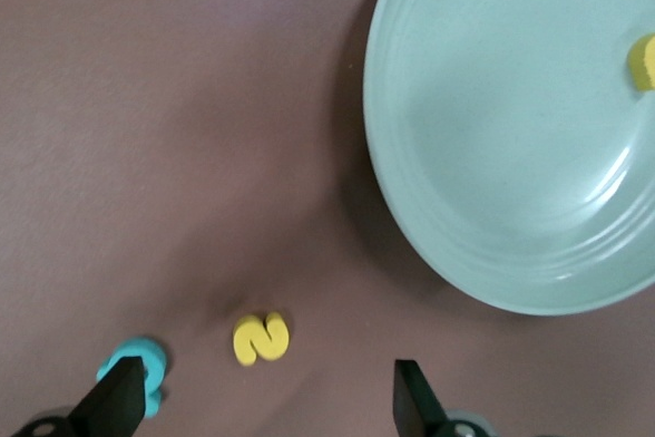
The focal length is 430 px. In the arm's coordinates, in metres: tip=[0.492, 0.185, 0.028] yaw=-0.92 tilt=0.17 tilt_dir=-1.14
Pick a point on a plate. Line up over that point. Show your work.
Plate: pixel (510, 124)
Going straight down, the gripper lands at: (265, 337)
Error right in the picture ≈ 0.116 m
Error up in the picture ≈ 0.093 m
Picture right, in the arm's axes = (cos(yaw), sin(yaw)) = (cos(-0.92), sin(-0.92)) = (0.606, -0.796)
Picture up, in the arm's axes = (-sin(yaw), cos(yaw)) = (0.796, 0.606)
Move = error right × picture right + error up × picture up = 0.116 × (0.606, -0.796) + 0.093 × (0.796, 0.606) = (0.144, -0.036) m
Target = tip + move = (0.492, 0.185) + (0.144, -0.036) = (0.636, 0.149) m
Length of the move = √(0.144² + (-0.036)²) = 0.148 m
Lined up before moving (within 0.02 m)? 0.148 ≥ 0.02, so no
